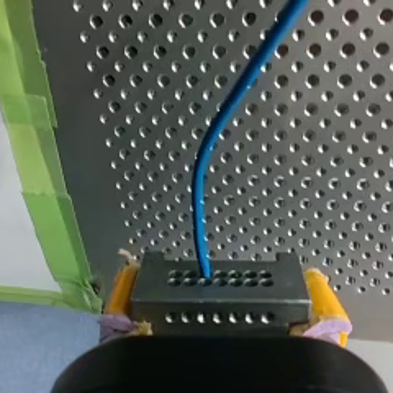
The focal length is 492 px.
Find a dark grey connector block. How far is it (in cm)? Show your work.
Position in the image: (218, 289)
Endpoints: (131, 292), (308, 295)
Size in the image = sqrt((308 - 131)**2 + (295 - 292)**2) = 177 px
Actual size ~ 4.4 cm
Distance from the camera = focal length * actual size / size in the image = 492 * 4.4 / 177 = 12.2 cm
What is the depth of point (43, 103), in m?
0.366
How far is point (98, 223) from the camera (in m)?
0.431
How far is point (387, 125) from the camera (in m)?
0.333
